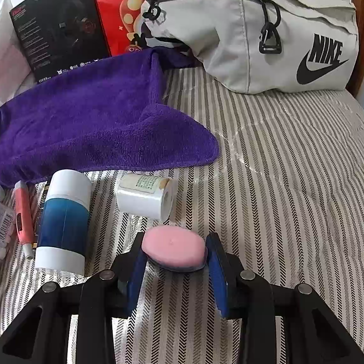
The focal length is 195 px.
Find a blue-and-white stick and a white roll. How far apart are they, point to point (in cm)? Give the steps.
Blue-and-white stick: pixel (64, 220), depth ~ 11.0 cm
White roll: pixel (145, 198), depth ~ 11.5 cm
Gap across the image ~ 5.6 cm
Depth gap = 11.5 - 11.0 = 0.5 cm
Straight-line distance = sqrt(gap across the image**2 + depth gap**2) = sqrt(5.6**2 + 0.5**2) = 5.6 cm
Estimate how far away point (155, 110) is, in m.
0.142
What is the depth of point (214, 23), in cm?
15.4
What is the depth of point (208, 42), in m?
0.186
